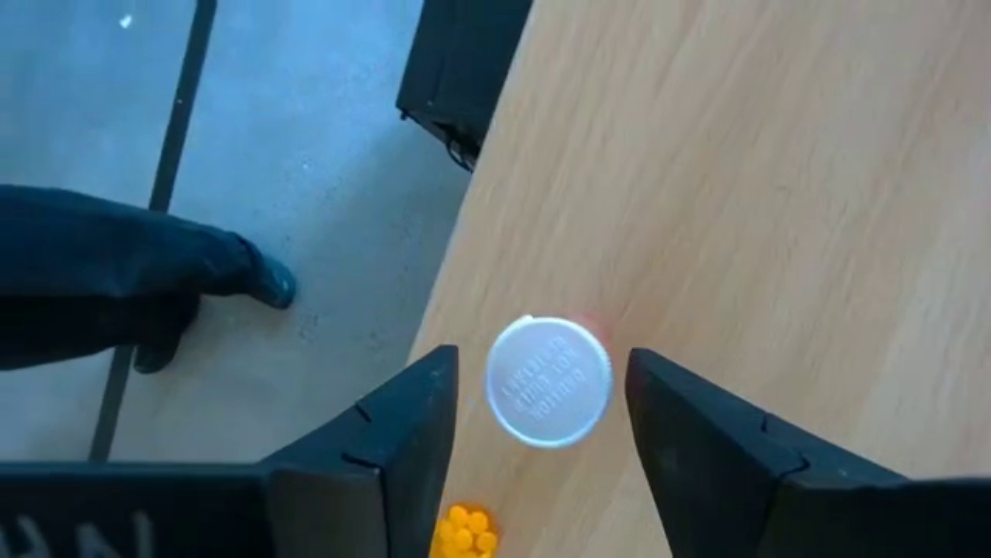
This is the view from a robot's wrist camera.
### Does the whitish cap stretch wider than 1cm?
Yes.

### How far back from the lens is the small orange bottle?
16.7cm.

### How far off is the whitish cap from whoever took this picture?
9.9cm.

